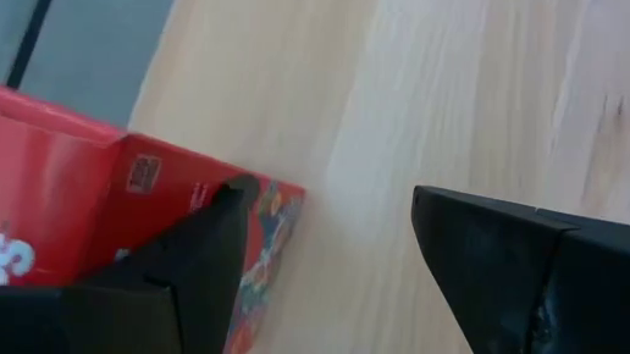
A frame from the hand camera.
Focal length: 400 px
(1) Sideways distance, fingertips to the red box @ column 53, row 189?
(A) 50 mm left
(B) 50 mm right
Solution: A
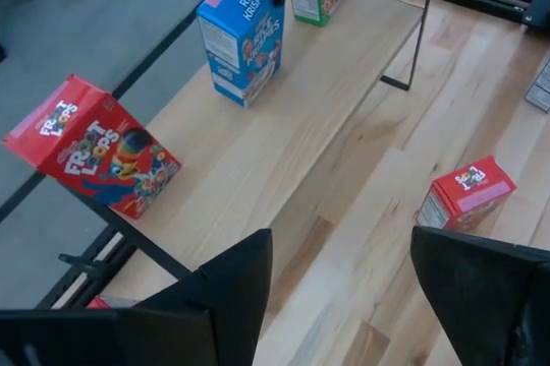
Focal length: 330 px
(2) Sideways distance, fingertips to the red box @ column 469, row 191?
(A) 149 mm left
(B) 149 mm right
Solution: B
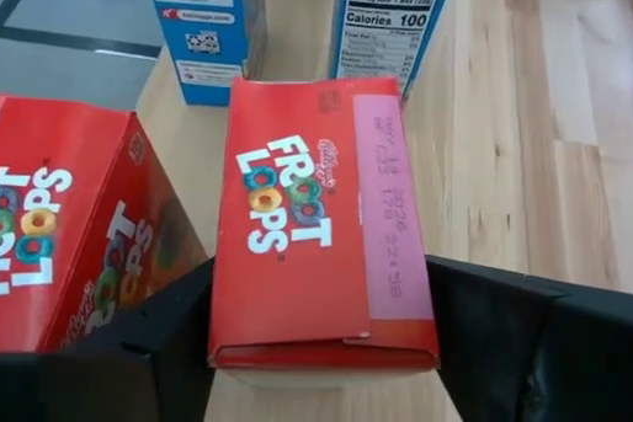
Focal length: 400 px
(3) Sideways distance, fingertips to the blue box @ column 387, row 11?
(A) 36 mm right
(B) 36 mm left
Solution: A
